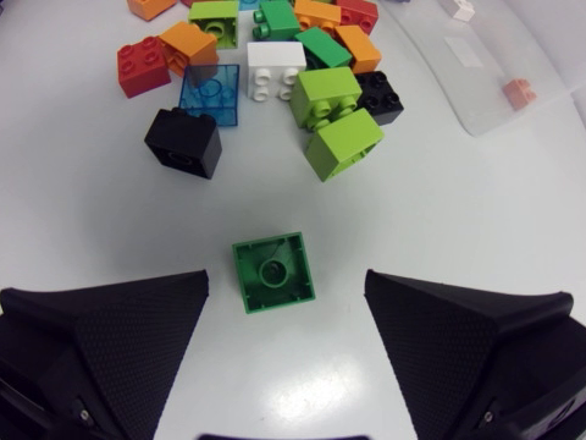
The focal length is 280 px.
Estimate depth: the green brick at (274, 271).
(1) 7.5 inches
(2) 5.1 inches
(2) 5.1 inches
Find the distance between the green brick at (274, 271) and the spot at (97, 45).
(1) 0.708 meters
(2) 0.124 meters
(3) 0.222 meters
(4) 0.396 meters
(3) 0.222 meters
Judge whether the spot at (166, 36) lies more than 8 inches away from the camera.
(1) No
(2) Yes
(1) No
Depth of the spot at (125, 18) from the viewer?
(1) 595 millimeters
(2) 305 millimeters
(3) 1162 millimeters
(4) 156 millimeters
(4) 156 millimeters
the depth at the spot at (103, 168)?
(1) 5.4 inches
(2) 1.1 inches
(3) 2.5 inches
(1) 5.4 inches
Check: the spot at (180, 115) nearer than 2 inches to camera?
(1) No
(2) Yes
(1) No
